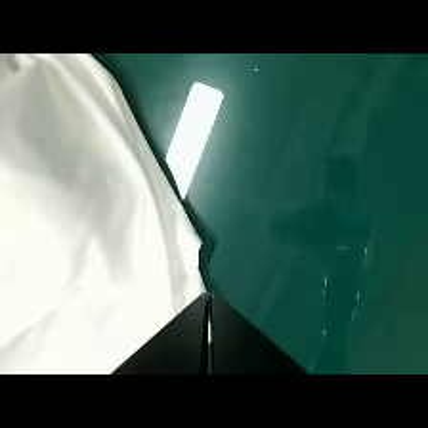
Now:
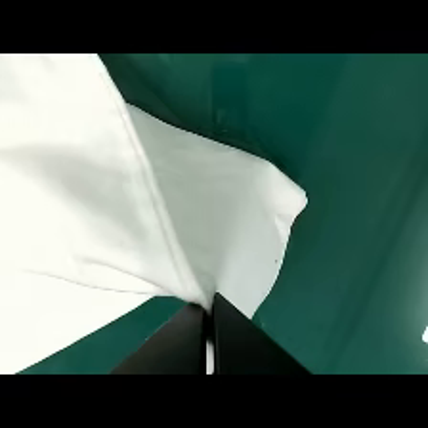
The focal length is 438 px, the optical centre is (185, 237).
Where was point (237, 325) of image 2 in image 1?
on the gripper
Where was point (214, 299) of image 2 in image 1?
on the gripper
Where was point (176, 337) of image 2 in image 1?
on the gripper
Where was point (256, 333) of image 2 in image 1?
on the gripper
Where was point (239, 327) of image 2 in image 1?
on the gripper
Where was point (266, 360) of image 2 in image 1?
on the gripper
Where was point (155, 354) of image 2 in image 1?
on the gripper
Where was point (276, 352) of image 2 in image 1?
on the gripper
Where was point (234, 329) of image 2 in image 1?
on the gripper
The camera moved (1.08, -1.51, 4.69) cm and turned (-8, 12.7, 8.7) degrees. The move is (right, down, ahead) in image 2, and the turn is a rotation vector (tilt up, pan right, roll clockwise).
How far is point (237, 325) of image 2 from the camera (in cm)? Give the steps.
In image 1: it moves with the camera, so can't triangulate
Depth ≈ 13.2 cm
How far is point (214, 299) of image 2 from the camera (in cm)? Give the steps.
In image 1: it moves with the camera, so can't triangulate
Depth ≈ 15.8 cm
